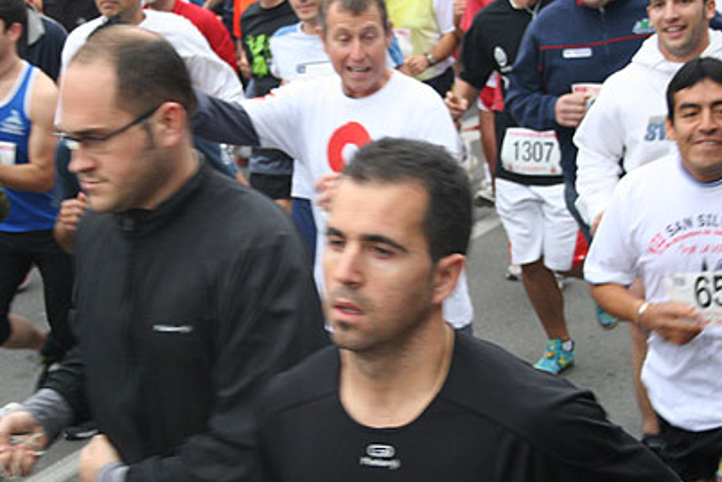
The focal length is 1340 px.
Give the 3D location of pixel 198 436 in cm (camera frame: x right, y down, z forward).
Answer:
(-34, 41, 277)

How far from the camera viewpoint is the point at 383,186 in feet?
7.46

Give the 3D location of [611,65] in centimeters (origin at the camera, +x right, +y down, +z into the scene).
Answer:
(110, -77, 594)

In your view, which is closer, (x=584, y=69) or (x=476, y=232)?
(x=584, y=69)

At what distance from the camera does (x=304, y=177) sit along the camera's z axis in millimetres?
5805

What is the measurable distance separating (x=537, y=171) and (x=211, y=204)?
387cm

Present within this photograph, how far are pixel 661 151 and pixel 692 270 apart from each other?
1.21 meters

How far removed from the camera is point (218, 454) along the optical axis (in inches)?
106

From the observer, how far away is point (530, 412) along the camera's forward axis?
213 centimetres

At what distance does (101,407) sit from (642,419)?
11.1 ft

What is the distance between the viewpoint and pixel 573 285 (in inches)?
315

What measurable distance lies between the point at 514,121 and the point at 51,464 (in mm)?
2895

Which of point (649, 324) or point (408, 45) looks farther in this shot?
point (408, 45)

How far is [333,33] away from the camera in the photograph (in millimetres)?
4939

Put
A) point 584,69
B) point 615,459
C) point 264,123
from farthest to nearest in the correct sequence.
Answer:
point 584,69, point 264,123, point 615,459

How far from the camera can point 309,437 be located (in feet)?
7.45

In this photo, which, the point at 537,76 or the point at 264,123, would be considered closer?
the point at 264,123

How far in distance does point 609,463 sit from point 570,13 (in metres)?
4.14

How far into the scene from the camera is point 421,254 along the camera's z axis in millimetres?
2253

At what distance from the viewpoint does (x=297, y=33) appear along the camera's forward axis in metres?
7.05

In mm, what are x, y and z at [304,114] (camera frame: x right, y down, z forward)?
(-216, -484, 5114)

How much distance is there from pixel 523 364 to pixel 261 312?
2.15 feet

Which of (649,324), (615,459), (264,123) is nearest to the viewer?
(615,459)
